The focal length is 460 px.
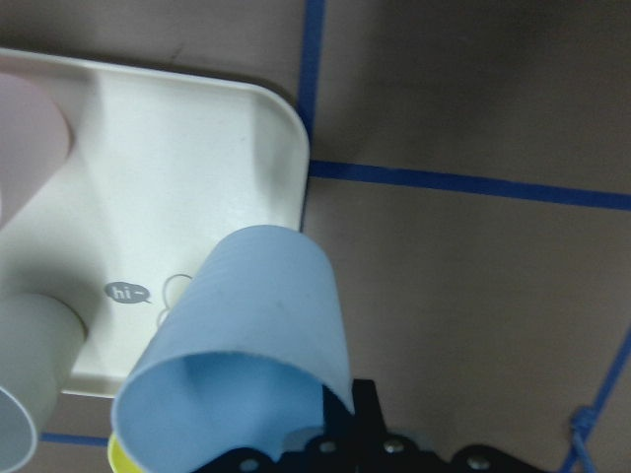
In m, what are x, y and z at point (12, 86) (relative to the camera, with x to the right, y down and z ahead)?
(-0.143, -0.070, 0.211)

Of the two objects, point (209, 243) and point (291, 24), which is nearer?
point (291, 24)

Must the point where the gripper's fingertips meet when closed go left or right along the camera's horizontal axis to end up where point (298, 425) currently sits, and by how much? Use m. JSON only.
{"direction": "left", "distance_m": 0.020}

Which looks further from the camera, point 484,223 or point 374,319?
point 374,319

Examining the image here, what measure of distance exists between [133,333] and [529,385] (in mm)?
272

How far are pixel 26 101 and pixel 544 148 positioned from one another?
0.840ft

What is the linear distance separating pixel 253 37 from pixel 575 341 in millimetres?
272

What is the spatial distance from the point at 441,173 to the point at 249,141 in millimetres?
105

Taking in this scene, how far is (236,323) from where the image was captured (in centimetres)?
12.9

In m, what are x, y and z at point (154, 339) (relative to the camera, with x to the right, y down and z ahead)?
(-0.050, 0.031, 0.137)

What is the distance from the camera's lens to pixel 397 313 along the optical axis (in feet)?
0.958

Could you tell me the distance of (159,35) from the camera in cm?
22.0

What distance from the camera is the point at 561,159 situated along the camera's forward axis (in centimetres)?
24.5

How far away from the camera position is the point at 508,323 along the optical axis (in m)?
0.294

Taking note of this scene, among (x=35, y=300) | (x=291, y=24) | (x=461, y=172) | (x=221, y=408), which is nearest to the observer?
(x=221, y=408)

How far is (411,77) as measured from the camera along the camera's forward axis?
0.745 ft

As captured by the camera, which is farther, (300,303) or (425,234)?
(425,234)

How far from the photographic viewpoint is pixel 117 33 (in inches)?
8.64

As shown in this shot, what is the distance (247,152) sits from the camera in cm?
24.3

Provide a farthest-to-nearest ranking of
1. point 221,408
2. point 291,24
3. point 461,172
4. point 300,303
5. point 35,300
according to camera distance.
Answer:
point 35,300 → point 461,172 → point 291,24 → point 221,408 → point 300,303

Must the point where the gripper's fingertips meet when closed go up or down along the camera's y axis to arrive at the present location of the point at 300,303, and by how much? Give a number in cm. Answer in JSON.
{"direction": "up", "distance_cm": 3.7}

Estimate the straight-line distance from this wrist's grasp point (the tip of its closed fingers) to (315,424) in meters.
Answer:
0.021

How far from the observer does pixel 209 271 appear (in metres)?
0.162

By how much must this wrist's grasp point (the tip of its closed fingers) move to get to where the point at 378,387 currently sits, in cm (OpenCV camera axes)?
(2.9, 4.8, 16.0)

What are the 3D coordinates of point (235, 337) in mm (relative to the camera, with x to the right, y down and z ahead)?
(-23, 28, 123)

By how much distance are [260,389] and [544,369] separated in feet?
0.713

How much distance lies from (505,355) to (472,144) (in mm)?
150
